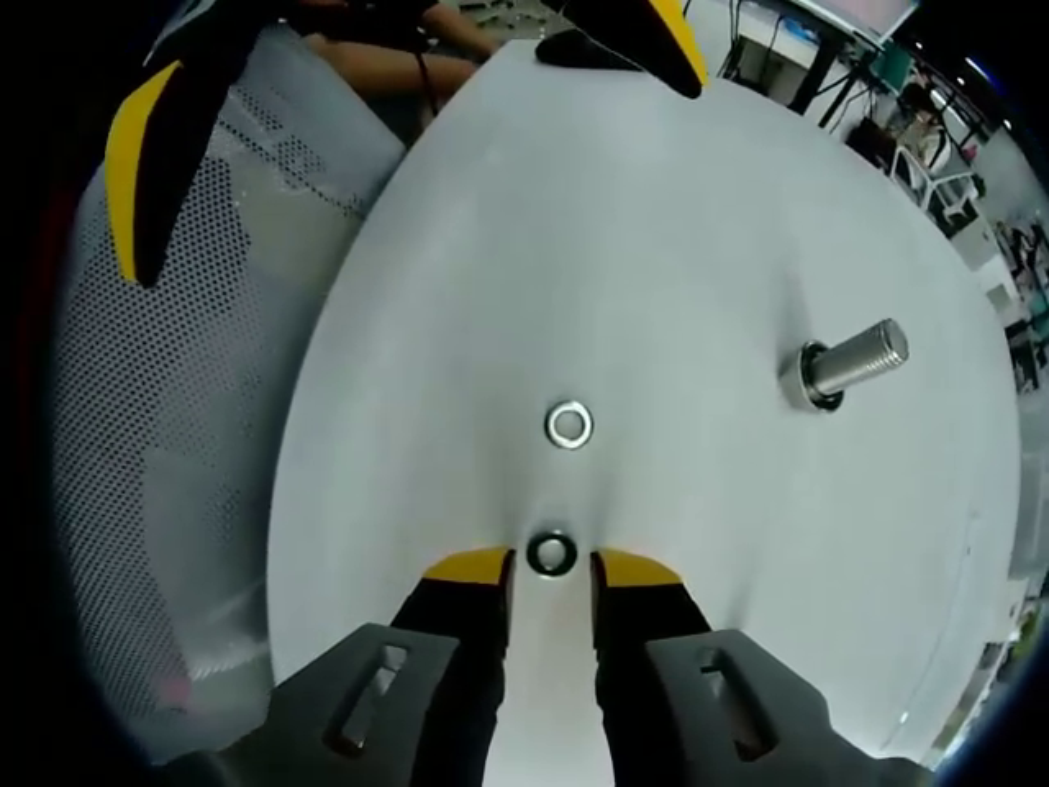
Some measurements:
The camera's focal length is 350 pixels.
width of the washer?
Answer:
19 mm or so.
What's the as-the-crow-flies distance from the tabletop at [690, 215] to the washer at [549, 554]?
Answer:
Roughly 184 mm in a straight line.
